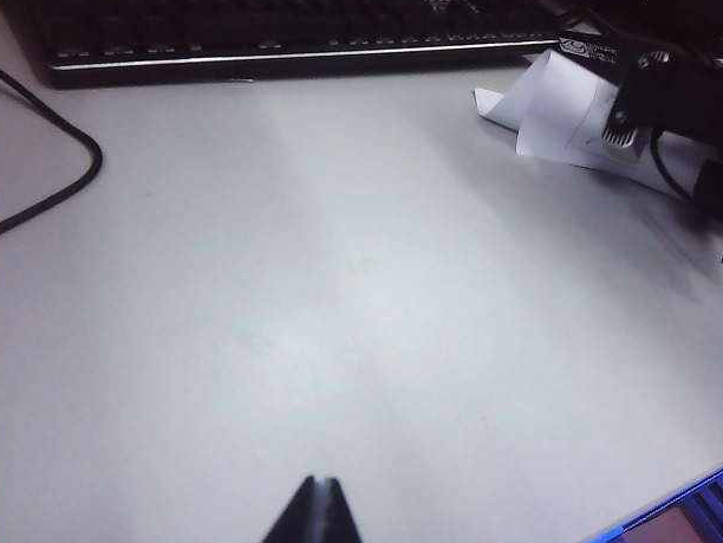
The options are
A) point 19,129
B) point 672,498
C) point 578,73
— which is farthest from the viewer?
point 578,73

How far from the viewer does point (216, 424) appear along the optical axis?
19.4 centimetres

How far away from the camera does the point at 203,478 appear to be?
0.181 meters

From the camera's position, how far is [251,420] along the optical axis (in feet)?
0.652

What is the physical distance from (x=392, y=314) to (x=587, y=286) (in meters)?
0.127

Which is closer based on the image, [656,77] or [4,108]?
[4,108]

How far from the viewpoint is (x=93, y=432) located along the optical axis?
0.182 m

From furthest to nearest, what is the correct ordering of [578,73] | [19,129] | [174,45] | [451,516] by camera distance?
[578,73] → [174,45] → [19,129] → [451,516]

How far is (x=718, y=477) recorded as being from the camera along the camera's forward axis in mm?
246

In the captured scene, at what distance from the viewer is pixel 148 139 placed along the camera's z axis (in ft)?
0.952

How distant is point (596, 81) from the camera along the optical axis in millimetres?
366

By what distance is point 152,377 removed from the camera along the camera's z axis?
0.200m

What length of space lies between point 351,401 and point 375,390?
0.012 m

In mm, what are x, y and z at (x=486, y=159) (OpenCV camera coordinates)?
(87, -79, 373)

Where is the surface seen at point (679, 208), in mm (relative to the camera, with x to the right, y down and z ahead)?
(238, -47, 398)

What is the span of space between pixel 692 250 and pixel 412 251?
0.213m

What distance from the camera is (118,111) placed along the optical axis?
0.979 ft

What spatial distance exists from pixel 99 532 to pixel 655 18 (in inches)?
29.67

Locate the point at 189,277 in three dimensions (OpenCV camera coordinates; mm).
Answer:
(-75, 3, 235)

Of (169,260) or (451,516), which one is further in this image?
(169,260)

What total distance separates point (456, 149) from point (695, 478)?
0.237 m

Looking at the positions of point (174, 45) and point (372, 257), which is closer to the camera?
point (372, 257)

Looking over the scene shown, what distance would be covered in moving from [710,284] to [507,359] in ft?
0.596
